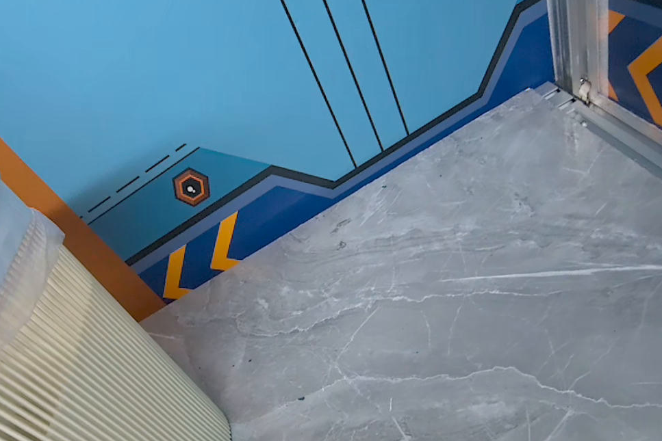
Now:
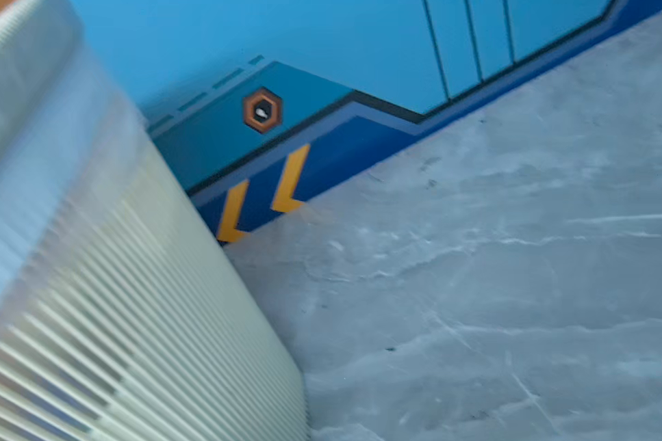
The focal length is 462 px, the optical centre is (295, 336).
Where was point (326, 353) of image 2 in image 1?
[250, 404]
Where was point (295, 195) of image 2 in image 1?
[230, 255]
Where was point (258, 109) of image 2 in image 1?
[188, 187]
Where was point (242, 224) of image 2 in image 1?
[184, 283]
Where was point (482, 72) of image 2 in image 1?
[382, 143]
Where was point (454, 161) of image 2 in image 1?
[361, 224]
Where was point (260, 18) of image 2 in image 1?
[180, 114]
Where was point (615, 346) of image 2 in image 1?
[469, 391]
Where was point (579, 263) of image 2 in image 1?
[448, 318]
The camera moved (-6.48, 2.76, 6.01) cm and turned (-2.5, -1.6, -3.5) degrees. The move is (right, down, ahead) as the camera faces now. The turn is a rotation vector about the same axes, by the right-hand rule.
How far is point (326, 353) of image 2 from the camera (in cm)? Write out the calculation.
Match in image 1: (250, 404)
Lens distortion: small
With the camera's turn undone = (250, 404) rotated by (2.5, 1.6, 3.5) degrees = (260, 381)
Shift in x = 260 - 326 = -66 px
Pixels from centre = 260 - 295 = -35 px
Depth = (focal length × move right - pixels from centre × move ahead) / shift = (462 × (-6.48) - (-35) × 6.01) / (-66) = (-2993.76 - (-210.35)) / (-66) = -2783.41 / (-66) = 42.2 cm
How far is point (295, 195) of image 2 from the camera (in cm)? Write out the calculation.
Match in image 1: (230, 255)
Lens distortion: small, but non-square pixels can throw off triangulation
Estimated depth ≈ 57.8 cm
